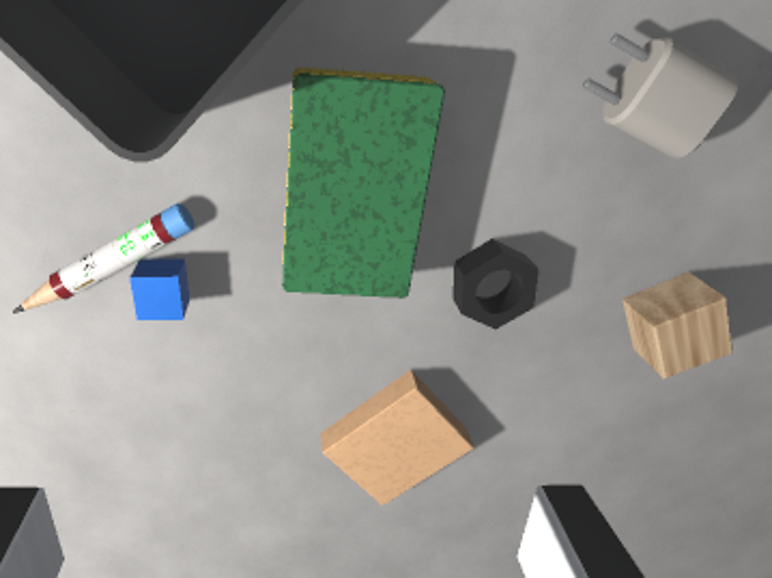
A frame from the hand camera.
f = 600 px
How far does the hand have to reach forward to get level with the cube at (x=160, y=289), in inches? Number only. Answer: 7.7
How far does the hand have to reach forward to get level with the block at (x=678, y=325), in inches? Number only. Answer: 7.3
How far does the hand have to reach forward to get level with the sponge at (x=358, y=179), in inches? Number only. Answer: 7.4
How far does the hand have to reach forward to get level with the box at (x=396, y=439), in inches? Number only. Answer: 7.9
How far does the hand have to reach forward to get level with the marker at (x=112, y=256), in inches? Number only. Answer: 8.0
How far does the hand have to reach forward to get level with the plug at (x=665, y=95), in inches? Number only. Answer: 7.7
